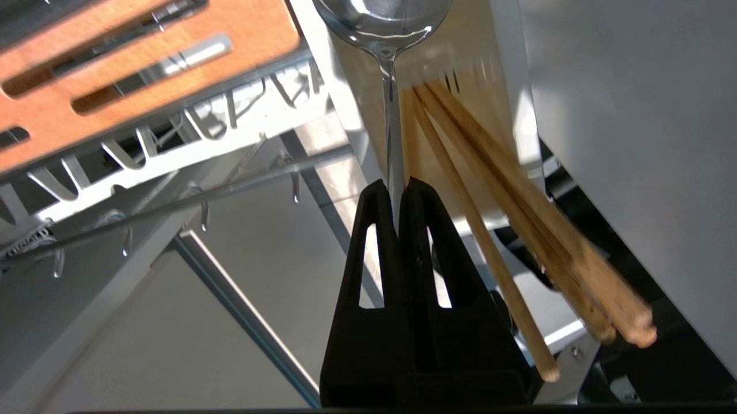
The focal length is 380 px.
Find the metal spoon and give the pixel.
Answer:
(383, 17)

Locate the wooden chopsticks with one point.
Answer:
[493, 187]

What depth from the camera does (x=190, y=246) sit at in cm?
46.3
